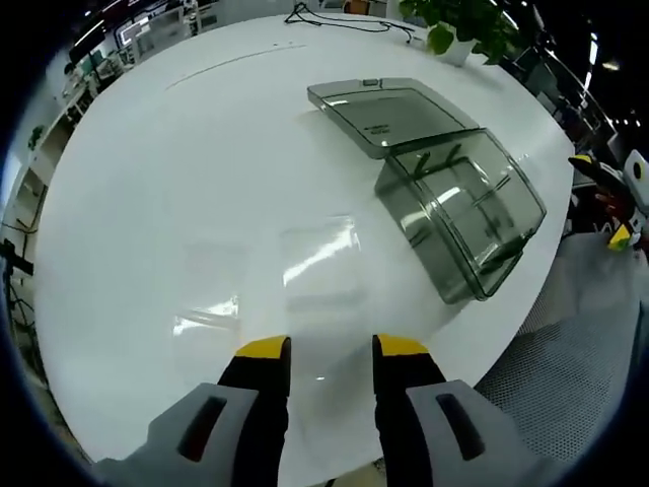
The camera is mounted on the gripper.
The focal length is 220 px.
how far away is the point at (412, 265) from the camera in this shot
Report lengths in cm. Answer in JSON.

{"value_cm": 15.4}

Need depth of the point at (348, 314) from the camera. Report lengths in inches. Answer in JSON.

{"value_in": 5.4}

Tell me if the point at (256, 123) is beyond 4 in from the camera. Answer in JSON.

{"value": true}

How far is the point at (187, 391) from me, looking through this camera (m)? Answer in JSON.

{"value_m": 0.102}

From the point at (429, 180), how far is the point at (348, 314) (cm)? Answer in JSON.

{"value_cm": 14.7}

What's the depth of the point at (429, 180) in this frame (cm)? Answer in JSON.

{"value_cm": 18.7}

